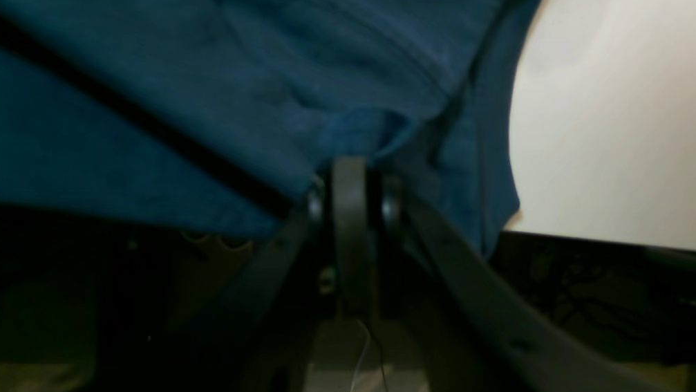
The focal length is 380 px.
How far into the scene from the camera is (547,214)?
224mm

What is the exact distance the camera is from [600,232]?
0.23m

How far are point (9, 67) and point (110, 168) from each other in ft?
0.18

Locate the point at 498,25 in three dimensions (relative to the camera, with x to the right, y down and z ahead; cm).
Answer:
(8.1, -9.0, 20.2)

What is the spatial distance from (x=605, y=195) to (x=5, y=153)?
313 mm

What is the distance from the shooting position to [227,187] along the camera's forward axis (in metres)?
0.17

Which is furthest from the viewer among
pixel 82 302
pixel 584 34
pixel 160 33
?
pixel 82 302

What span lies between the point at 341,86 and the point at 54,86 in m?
0.12

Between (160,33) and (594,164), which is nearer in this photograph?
(160,33)

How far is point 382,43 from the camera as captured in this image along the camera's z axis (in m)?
0.18

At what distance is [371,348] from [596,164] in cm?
91.0

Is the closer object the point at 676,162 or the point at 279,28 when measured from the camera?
the point at 279,28

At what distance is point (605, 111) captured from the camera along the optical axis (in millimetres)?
228

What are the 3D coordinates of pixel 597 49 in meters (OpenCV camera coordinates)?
(0.150, -0.088, 0.223)

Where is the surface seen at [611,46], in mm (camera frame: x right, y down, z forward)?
(160, -90, 225)

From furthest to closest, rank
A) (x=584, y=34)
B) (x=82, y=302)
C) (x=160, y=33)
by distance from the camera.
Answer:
(x=82, y=302), (x=584, y=34), (x=160, y=33)

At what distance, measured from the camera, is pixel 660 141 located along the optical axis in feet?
0.78

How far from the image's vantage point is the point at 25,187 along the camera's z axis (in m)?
0.16

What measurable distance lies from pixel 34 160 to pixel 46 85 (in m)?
0.03

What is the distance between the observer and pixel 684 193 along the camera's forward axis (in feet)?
0.81

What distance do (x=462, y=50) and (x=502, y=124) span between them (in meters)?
0.04

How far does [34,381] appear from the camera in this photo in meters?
0.86

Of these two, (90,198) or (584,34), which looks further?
(584,34)
